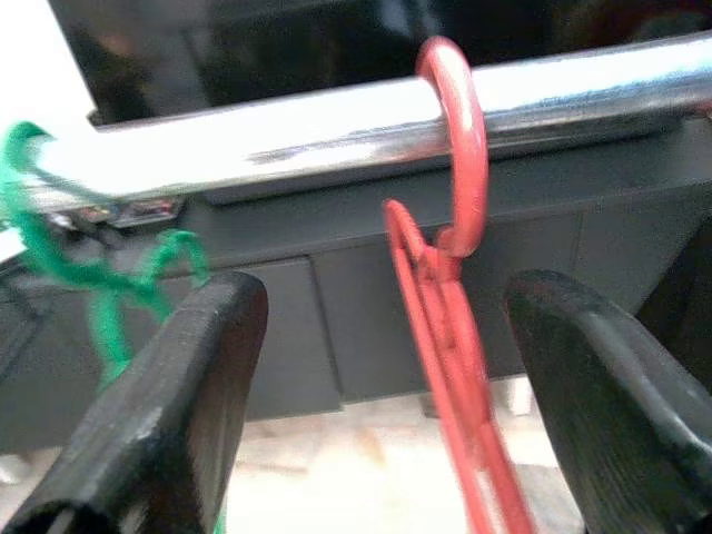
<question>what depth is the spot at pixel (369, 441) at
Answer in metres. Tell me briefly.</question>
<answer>The spot at pixel (369, 441) sits 0.965 metres from the camera.</answer>
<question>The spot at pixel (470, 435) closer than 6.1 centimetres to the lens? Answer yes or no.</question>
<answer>No.</answer>
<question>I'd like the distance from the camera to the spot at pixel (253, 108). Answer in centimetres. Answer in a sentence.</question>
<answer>Relative to the camera, the spot at pixel (253, 108) sits at a depth of 13.3 centimetres.</answer>
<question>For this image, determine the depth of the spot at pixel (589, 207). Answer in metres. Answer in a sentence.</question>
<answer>The distance between the lens and the spot at pixel (589, 207) is 0.595 metres.</answer>
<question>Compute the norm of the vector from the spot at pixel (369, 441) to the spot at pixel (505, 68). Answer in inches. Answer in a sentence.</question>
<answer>The Euclidean distance from the spot at pixel (369, 441) to the spot at pixel (505, 68) measures 37.2 inches.</answer>
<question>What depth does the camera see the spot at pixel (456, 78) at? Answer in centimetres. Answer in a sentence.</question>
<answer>The distance from the camera to the spot at pixel (456, 78) is 10.9 centimetres.</answer>
